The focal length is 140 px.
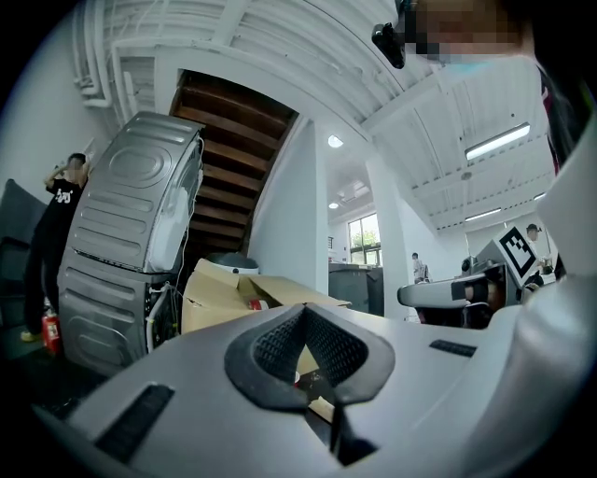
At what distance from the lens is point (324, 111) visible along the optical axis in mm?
1075

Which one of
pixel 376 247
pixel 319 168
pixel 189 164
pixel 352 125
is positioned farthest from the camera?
pixel 376 247

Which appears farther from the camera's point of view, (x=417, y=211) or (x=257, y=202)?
(x=417, y=211)

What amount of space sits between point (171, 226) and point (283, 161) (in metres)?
1.548

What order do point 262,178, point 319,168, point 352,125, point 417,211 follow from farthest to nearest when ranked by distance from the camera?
1. point 417,211
2. point 262,178
3. point 352,125
4. point 319,168

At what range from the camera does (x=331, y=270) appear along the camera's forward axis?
1.018 meters

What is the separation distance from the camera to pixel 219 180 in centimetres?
148.0

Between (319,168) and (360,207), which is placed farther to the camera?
(360,207)

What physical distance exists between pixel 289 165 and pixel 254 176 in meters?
0.503

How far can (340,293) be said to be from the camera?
0.973m

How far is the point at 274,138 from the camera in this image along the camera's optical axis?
142.3 cm

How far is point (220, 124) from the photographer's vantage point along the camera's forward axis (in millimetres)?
1087

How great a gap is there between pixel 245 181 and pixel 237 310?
1.641 meters

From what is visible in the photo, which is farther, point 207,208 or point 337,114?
point 207,208

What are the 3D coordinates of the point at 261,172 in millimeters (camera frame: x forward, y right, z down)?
(1608, -462, -784)

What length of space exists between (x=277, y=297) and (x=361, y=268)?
0.830m

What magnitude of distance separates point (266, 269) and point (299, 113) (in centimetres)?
167.4

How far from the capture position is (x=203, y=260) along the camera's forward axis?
27.62 inches

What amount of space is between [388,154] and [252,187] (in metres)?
2.003

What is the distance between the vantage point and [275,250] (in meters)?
1.321

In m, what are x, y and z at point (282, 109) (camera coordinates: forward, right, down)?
(1.190, -0.183, -1.341)

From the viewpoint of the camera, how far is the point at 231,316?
0.312m

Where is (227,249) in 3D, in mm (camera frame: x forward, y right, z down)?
(2143, -1176, 220)
